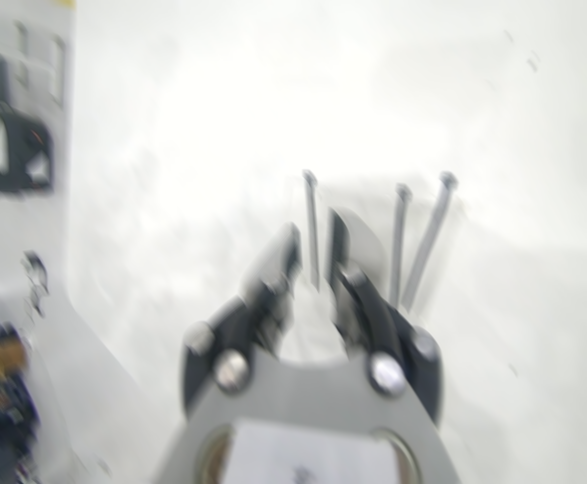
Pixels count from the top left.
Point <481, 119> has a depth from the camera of 11.9 cm.
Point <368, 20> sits 13.8 cm from the camera.
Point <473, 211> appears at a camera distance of 12.5 cm.
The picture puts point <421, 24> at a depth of 12.6 cm.
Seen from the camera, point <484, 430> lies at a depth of 13.4 cm.
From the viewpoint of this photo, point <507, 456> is 13.0 cm away.
